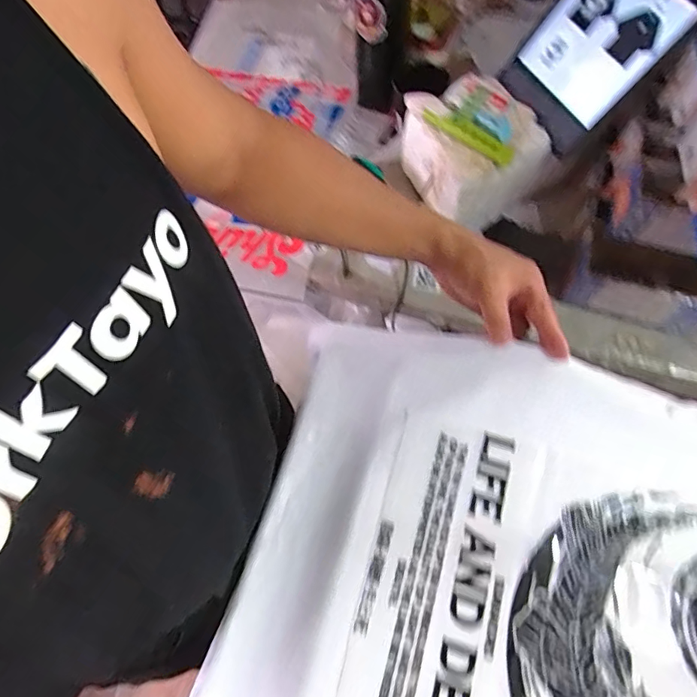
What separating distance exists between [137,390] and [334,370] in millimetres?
268

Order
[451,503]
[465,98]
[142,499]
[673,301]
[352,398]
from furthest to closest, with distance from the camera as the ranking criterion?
[465,98]
[673,301]
[352,398]
[451,503]
[142,499]

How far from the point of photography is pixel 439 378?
45.7 centimetres

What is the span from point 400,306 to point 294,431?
267 mm

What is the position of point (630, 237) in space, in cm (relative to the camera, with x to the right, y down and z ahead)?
(34.1, -13.4, 57.9)

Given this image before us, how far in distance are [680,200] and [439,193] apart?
0.905ft

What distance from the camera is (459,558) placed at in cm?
40.2

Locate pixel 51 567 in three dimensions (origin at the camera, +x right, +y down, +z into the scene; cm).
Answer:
(-12.8, 9.4, 20.7)

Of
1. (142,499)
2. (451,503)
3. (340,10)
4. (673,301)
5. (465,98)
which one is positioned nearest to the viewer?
(142,499)

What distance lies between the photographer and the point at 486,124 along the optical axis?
60.5 cm

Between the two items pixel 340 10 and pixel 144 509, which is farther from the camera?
pixel 340 10

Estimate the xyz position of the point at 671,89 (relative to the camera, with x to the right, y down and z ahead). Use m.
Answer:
(0.375, -0.300, 0.553)

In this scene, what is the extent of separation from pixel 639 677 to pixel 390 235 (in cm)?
40.3

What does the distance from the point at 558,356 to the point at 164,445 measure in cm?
35.1

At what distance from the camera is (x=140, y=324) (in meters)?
0.213

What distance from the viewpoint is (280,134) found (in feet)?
1.255

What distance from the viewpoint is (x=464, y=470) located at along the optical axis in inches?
16.87

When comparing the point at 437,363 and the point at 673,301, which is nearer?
the point at 437,363

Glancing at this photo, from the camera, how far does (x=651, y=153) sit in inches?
22.05

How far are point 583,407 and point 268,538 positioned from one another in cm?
30.9

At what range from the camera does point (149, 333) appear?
0.718 ft

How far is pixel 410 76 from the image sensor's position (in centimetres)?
67.2

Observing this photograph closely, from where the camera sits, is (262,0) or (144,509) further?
(262,0)
